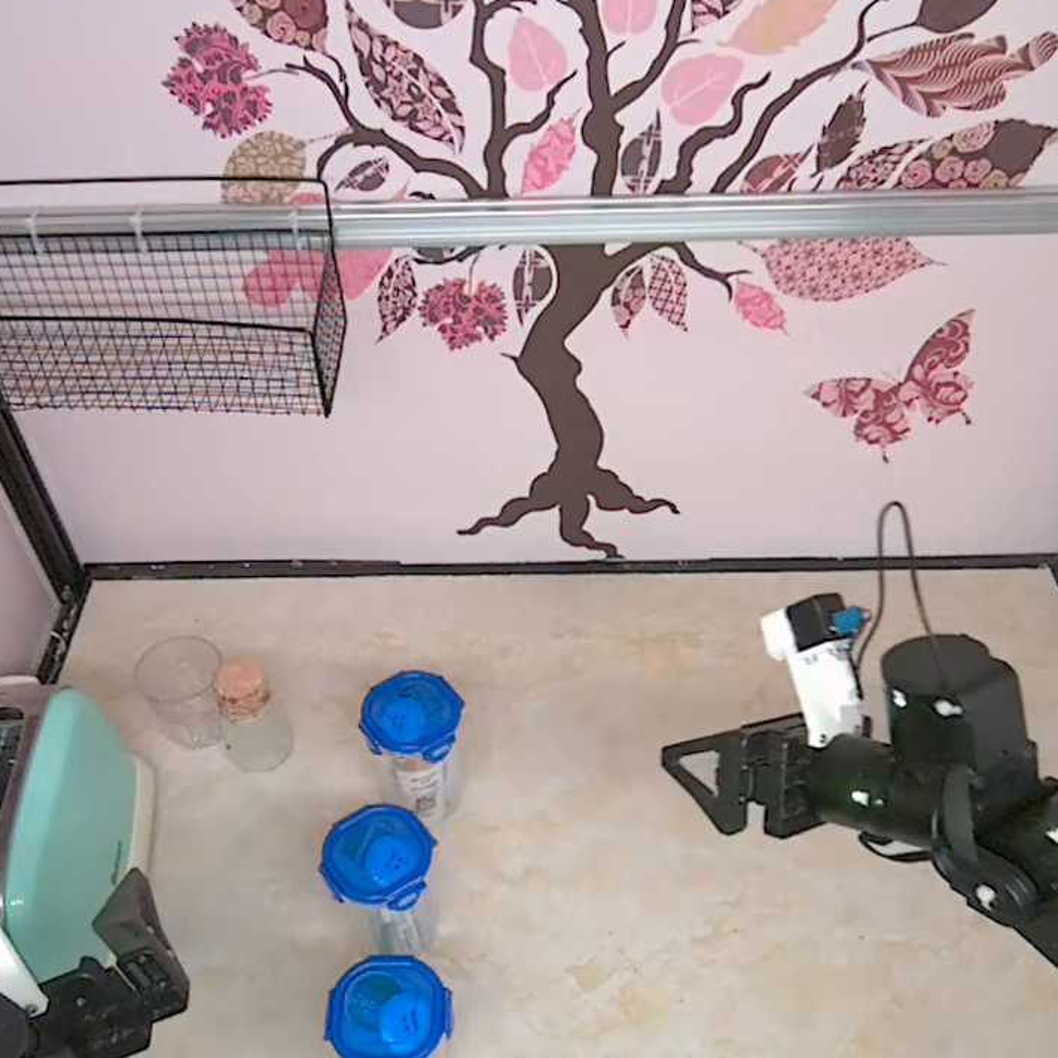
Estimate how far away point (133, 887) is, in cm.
60.1
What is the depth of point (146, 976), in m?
0.57
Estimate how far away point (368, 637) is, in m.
1.18
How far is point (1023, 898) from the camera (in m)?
0.54
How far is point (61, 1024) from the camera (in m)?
0.53
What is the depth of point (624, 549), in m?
1.27
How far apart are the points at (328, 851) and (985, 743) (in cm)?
49.8
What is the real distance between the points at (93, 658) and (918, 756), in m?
0.89
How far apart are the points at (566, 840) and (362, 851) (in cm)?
23.8
